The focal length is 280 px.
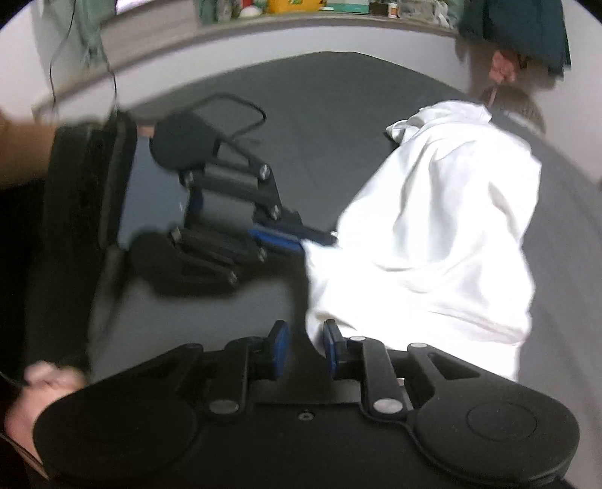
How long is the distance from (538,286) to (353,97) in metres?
0.413

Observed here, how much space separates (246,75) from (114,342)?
59.5 centimetres

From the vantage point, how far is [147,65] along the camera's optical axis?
0.490 meters

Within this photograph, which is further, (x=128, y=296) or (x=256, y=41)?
(x=256, y=41)

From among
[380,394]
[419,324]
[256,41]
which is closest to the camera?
[380,394]

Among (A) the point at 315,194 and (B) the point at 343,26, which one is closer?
(A) the point at 315,194

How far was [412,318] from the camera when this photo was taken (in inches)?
6.33

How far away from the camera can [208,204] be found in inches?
10.81

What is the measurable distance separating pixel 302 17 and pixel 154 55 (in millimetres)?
398

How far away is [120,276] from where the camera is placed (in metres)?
0.226

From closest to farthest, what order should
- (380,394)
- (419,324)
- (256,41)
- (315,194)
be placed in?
(380,394), (419,324), (315,194), (256,41)

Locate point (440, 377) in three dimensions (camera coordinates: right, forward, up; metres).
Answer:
(0.035, 0.065, -0.031)

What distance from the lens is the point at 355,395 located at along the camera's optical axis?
0.544 ft

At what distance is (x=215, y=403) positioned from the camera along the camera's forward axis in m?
0.056

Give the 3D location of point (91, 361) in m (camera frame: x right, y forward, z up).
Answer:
(-0.180, 0.177, -0.084)

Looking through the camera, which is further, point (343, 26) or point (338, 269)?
point (343, 26)

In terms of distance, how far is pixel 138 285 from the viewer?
222 millimetres

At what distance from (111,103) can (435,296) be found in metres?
0.796

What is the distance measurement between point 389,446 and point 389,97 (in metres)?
0.540

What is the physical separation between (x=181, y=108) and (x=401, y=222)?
1.545ft

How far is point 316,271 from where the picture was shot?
160 mm

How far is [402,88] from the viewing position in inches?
19.05

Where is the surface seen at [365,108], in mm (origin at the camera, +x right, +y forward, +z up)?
(95, 410, 249)
